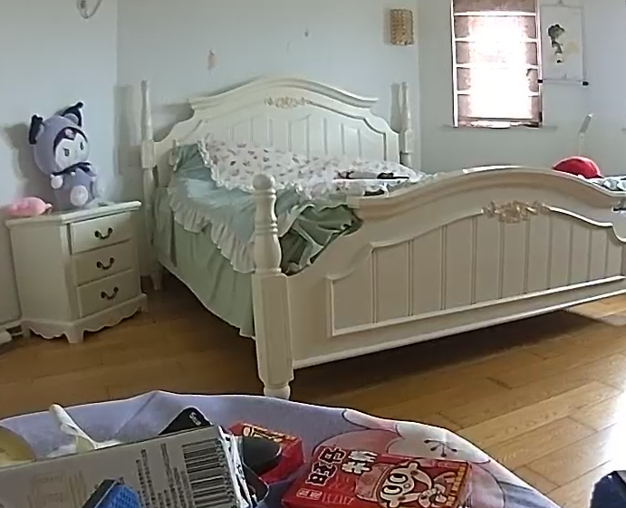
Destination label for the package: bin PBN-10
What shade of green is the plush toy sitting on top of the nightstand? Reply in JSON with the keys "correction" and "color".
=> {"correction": "The plush toy on the nightstand is not green.", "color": "purple"}
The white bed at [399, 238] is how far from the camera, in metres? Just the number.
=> 1.67
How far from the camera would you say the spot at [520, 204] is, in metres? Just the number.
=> 1.87
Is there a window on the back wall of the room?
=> Yes, there is a bright window on the back wall.
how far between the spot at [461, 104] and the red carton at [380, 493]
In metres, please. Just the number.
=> 4.03
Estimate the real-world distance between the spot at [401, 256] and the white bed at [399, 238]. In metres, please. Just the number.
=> 0.06
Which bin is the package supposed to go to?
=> The package should go to bin PBN-10.
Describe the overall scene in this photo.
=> This is a bedroom with pale walls, a wooden floor and a large cream-white bed with ruffled bedding. A small chest of drawers with a stuffed toy on top stands beside the bed, and a window lets in bright light. In the foreground, a cloth-covered surface holds several packages and other items.
